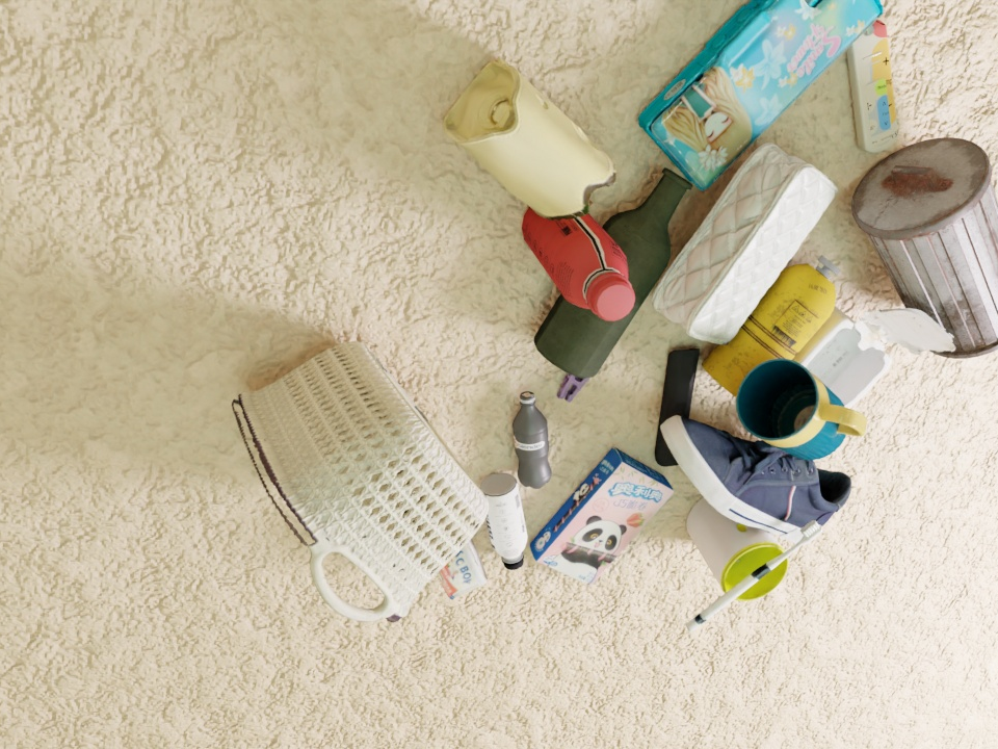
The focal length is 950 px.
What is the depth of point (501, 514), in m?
1.006
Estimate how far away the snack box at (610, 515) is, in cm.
107.0
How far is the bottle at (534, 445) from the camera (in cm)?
98.3
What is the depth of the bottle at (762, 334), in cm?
98.6
